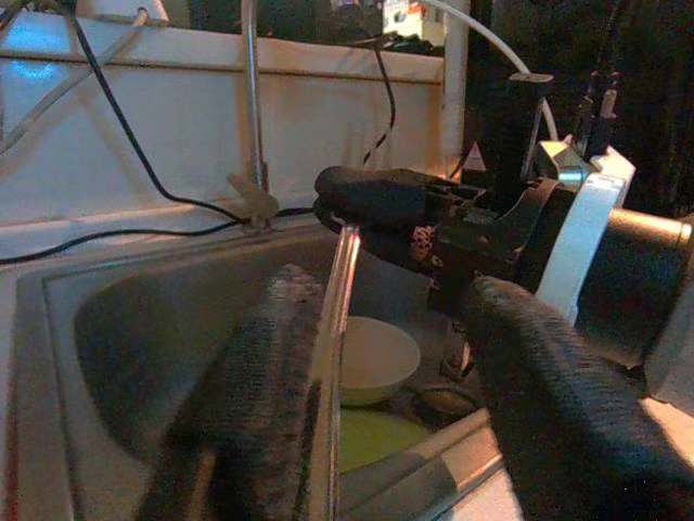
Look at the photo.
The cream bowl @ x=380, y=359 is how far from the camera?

around 52.5 cm

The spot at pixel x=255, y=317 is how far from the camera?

around 7.4 cm

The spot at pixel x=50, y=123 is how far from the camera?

around 43.5 cm

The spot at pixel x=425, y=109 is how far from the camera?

around 74.4 cm

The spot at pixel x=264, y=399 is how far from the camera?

around 6.1 cm

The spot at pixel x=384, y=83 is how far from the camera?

around 62.1 cm

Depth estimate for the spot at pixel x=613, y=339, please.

around 11.6 cm

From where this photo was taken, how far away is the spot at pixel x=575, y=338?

around 7.0 cm

